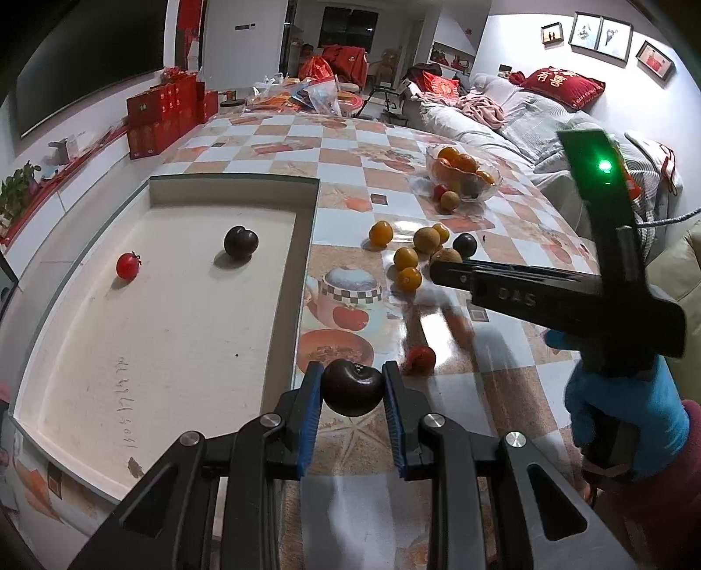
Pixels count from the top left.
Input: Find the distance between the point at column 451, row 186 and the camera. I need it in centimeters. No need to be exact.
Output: 33 centimeters
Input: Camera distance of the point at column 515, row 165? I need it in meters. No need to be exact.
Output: 0.58 meters
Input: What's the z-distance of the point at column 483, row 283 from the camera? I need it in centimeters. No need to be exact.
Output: 13 centimeters
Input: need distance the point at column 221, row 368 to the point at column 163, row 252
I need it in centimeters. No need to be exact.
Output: 13 centimeters
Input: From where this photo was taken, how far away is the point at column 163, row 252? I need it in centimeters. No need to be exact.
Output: 20 centimeters
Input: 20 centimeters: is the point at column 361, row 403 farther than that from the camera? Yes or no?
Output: no
